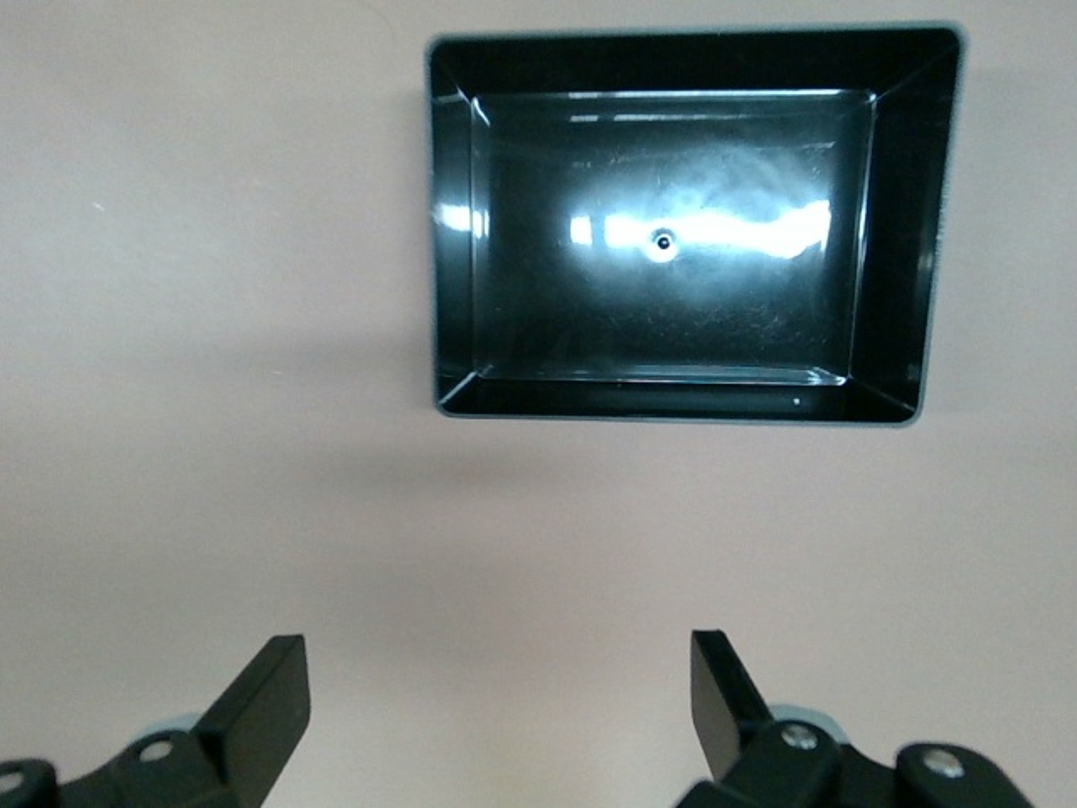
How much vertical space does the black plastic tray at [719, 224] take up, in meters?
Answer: 0.072 m
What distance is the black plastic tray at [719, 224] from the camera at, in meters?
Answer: 0.499 m
